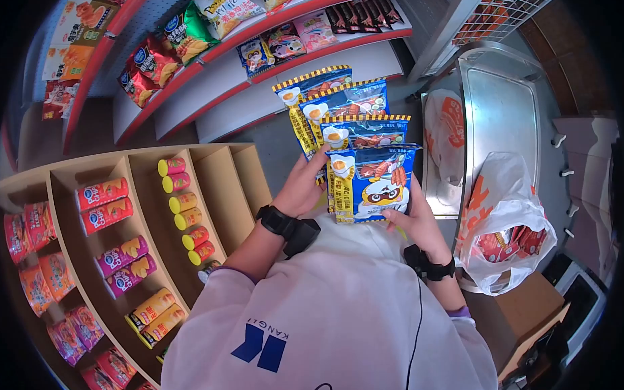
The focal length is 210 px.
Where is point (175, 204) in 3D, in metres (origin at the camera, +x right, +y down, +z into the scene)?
(-0.530, 0.039, 0.678)

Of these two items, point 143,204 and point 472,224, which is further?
point 143,204

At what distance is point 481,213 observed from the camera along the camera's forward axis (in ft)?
1.407

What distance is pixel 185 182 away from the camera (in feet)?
2.436

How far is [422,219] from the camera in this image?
0.281 meters

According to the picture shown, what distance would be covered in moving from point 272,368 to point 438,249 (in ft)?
0.936

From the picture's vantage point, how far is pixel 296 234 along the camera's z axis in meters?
0.326

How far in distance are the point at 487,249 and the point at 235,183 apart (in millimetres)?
1184

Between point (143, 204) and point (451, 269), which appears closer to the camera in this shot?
point (451, 269)

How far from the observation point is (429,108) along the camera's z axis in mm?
814

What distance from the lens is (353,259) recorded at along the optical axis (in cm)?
27.9

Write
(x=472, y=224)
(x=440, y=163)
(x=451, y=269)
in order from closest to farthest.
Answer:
1. (x=451, y=269)
2. (x=472, y=224)
3. (x=440, y=163)

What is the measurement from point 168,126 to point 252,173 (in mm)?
594

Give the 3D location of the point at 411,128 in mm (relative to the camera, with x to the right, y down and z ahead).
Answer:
(609, -403, 1108)

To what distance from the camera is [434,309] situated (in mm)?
208

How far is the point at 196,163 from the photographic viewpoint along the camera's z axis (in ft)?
3.298

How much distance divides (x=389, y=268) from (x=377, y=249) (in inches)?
2.15

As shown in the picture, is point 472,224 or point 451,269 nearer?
point 451,269

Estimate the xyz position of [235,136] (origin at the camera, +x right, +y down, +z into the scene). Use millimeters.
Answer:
(-515, -394, 1284)

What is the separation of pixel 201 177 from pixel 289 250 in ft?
3.039

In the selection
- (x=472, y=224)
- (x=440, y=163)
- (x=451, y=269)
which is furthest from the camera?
(x=440, y=163)

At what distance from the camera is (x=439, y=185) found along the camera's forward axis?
0.941 meters

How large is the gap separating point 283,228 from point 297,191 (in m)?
0.071
